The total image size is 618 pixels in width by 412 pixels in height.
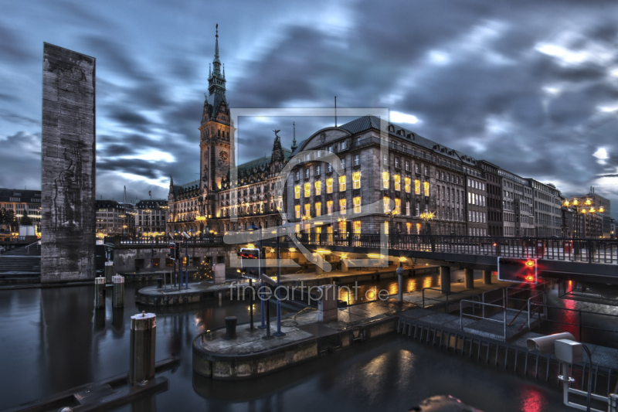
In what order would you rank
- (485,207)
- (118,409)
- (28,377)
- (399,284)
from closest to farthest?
(118,409) → (28,377) → (399,284) → (485,207)

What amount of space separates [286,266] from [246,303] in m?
17.2

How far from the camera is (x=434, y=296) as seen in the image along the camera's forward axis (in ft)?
76.7

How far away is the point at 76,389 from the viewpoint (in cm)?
1059

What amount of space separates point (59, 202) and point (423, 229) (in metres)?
51.1

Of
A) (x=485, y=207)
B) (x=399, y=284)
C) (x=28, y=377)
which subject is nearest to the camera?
(x=28, y=377)

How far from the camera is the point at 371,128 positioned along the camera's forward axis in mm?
45188

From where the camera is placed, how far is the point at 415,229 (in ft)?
171

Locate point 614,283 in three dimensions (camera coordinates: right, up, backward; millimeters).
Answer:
(14004, -3541, -14086)

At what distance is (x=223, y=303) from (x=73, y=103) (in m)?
27.1

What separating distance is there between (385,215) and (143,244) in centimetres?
3364

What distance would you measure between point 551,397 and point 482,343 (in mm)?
3450

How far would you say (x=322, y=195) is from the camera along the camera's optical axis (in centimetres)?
5200

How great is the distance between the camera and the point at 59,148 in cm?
3173

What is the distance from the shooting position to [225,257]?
4669cm

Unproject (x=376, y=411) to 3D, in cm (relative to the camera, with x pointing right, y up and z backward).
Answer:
(218, -662, -990)

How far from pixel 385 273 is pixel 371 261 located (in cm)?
227

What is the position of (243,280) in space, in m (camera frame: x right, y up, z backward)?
(-6.46, -7.42, -30.42)

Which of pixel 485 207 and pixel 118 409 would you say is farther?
pixel 485 207

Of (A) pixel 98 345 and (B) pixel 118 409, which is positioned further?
(A) pixel 98 345

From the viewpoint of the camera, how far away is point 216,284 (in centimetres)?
2855

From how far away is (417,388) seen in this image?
11352 millimetres

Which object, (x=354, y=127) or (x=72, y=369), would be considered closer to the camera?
(x=72, y=369)
